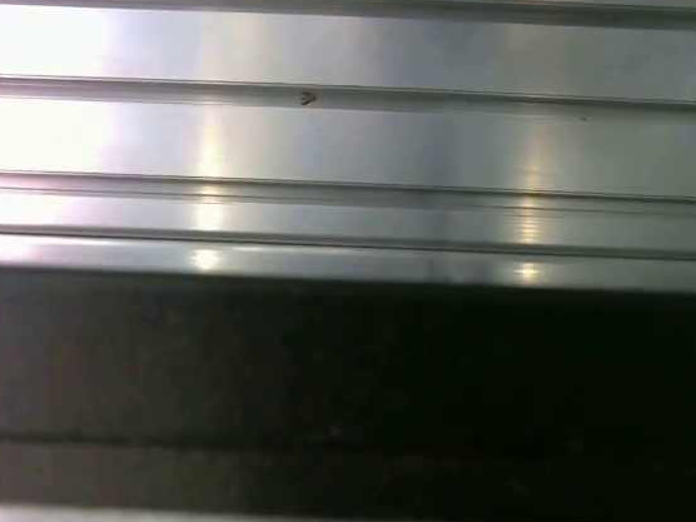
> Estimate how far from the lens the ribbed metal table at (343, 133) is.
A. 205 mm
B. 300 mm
A. 205 mm
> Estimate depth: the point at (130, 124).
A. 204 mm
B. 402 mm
A. 204 mm
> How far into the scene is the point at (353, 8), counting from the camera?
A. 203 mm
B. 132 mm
A. 203 mm
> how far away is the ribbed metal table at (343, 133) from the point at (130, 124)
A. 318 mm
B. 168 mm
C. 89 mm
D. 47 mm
C. 89 mm
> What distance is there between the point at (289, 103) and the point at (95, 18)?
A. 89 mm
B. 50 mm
A. 89 mm
